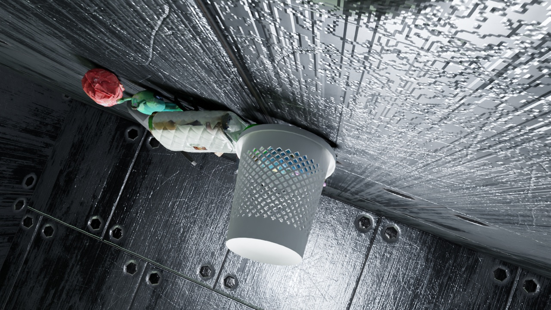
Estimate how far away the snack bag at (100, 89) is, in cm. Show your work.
Opposite edges: (84, 74), (117, 103)
True size: about 10.3 cm
Apparent size = sqrt((117 - 84)^2 + (103 - 74)^2) = 44 px
Focal length: about 390 px
Depth = focal length * true size / apparent size = 390 * 10.3 / 44 = 91.3 cm
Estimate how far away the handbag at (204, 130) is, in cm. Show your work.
Opposite edges: (148, 126), (247, 126)
True size: about 21.5 cm
Apparent size = 247 - 148 = 99 px
Depth = focal length * true size / apparent size = 390 * 21.5 / 99 = 84.7 cm
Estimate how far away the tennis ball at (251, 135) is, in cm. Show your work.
Opposite edges: (239, 156), (274, 124)
True size: about 9.7 cm
Apparent size = sqrt((274 - 239)^2 + (156 - 124)^2) = 47 px
Depth = focal length * true size / apparent size = 390 * 9.7 / 47 = 80.5 cm
